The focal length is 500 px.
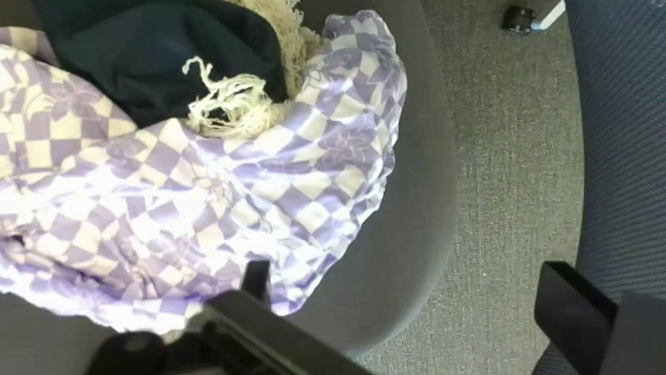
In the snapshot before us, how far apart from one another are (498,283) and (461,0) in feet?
2.116

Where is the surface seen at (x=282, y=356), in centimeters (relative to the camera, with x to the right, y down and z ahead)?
(-0.9, 3.1, 9.0)

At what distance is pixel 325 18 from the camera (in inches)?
15.02

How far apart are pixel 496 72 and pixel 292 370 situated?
1030 mm

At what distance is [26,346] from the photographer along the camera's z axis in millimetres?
420

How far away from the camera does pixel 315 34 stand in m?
0.370

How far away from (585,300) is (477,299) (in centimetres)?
112.8

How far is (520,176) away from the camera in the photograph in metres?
1.108

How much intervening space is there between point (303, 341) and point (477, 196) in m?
1.064

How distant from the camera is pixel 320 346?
94 mm

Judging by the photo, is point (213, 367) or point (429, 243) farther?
point (429, 243)

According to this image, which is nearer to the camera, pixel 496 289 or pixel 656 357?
pixel 656 357

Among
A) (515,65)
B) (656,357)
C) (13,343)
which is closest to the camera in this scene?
(656,357)

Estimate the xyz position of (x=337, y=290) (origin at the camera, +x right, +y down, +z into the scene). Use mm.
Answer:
(4, 97, 462)

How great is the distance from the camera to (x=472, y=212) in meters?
1.122

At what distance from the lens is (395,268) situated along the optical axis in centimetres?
46.3

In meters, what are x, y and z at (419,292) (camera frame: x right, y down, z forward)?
(0.081, 0.099, 0.469)

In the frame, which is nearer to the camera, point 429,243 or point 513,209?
point 429,243

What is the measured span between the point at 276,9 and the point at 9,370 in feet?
1.263

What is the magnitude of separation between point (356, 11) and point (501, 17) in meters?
0.706

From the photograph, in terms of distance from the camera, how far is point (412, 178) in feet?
1.438

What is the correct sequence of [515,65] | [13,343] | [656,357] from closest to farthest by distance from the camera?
[656,357] < [13,343] < [515,65]

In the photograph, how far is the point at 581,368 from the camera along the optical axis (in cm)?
13.7
